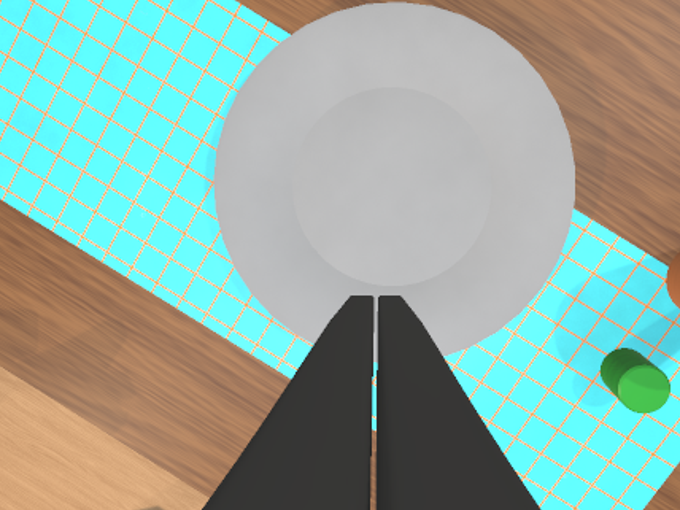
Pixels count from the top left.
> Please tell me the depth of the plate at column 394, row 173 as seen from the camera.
11.3 in
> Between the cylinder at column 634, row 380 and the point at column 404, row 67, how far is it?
10.4 in
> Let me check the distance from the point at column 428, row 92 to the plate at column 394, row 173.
2.4 in
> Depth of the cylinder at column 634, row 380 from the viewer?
10.6 in
